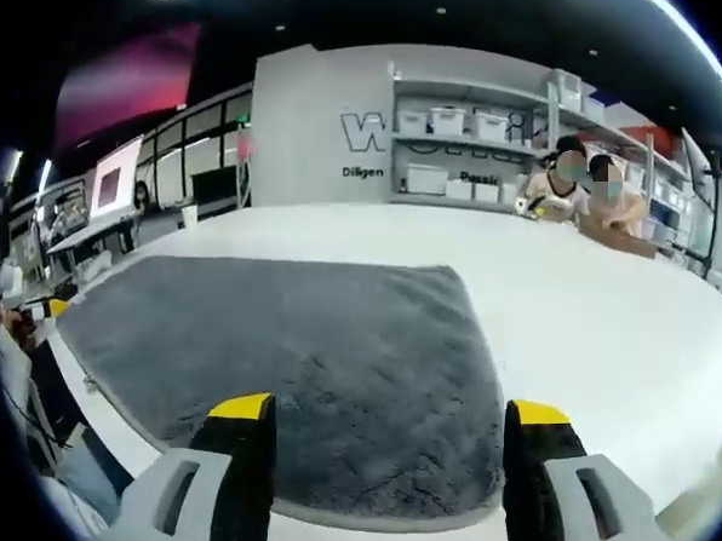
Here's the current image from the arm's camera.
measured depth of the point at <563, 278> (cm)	34
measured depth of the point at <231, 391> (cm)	15
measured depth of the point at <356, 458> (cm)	11
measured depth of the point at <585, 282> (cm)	32
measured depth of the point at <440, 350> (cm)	19
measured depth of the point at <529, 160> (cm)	226
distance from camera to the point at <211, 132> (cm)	334
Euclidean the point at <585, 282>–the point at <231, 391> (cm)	52
